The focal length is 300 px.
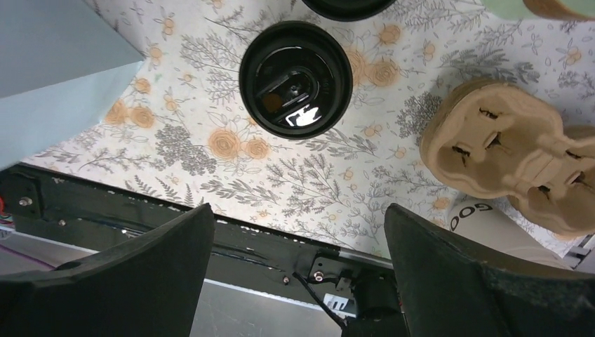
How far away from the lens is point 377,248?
1.441ft

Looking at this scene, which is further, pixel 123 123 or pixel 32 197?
pixel 32 197

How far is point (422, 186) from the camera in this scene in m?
0.39

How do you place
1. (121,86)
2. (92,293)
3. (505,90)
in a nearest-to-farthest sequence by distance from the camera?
(92,293)
(505,90)
(121,86)

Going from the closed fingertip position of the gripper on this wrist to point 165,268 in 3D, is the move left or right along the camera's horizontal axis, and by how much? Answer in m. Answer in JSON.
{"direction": "left", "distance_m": 0.042}

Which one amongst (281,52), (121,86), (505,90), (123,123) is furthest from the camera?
(123,123)

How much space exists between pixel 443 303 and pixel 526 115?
26.4cm

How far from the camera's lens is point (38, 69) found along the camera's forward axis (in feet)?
0.77

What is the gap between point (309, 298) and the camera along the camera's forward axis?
48.8 cm

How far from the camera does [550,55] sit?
0.31m

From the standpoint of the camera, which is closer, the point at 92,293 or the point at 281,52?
the point at 92,293

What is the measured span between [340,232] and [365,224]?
0.124 ft

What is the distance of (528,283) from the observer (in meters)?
0.06

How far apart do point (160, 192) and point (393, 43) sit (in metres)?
0.35

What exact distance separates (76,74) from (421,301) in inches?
12.35

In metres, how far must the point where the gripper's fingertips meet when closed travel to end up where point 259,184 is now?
0.26

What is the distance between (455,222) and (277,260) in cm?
25.5

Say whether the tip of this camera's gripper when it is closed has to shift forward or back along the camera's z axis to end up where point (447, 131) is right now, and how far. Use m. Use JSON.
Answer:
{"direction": "forward", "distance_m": 0.133}

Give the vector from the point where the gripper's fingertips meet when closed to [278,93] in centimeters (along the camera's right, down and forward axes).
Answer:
(-1.6, -7.8, 8.0)

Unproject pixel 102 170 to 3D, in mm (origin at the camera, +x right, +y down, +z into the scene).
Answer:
(-275, -1, 418)

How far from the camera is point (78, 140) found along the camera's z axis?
1.309ft

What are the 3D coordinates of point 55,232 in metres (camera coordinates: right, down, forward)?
(-0.385, 0.094, 0.470)

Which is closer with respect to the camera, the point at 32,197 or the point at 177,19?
the point at 177,19

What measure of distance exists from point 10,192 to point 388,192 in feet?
1.76

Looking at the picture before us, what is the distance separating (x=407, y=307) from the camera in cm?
11.7

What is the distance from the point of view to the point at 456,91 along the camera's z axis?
0.935 ft

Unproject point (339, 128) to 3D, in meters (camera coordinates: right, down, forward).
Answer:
(0.047, -0.052, 0.364)
